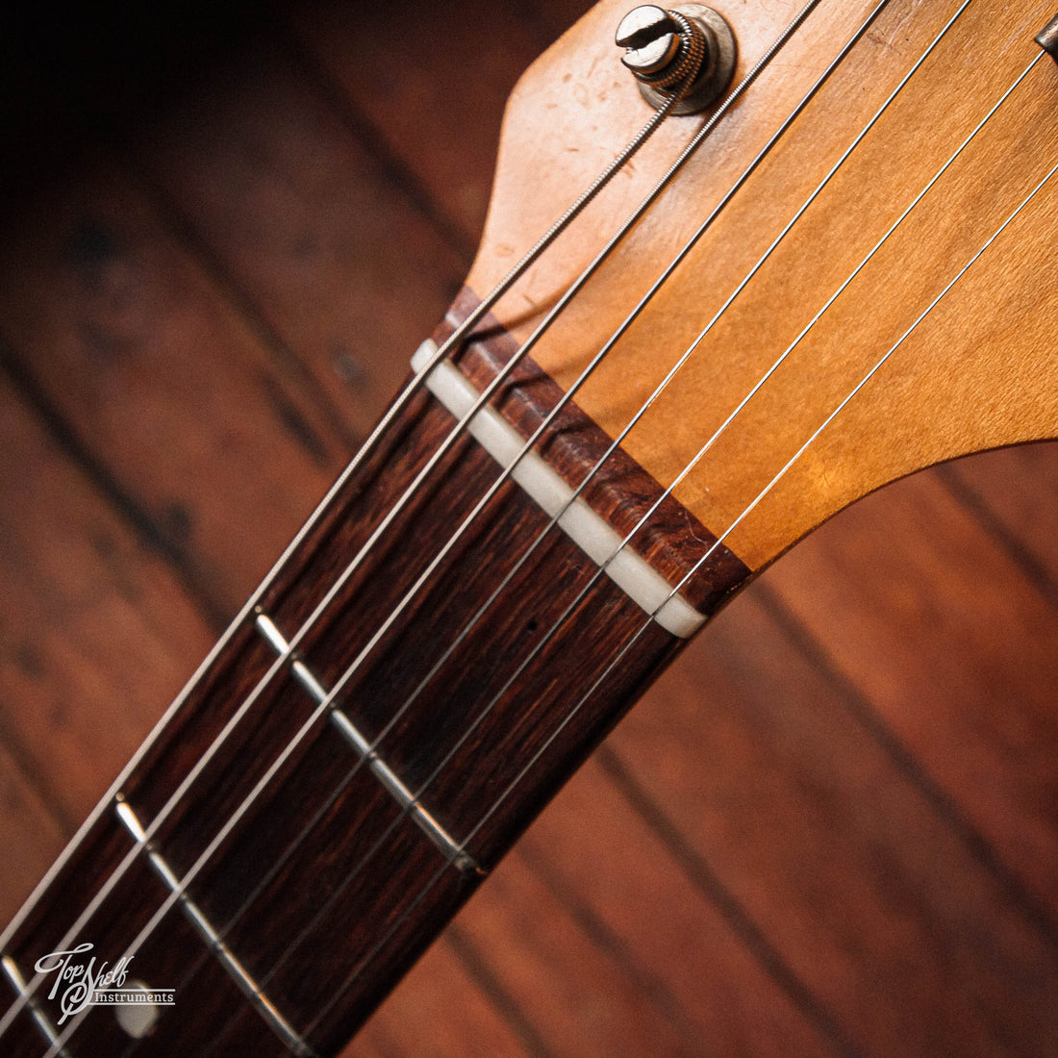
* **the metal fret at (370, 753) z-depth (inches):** 6
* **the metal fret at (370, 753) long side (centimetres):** 4
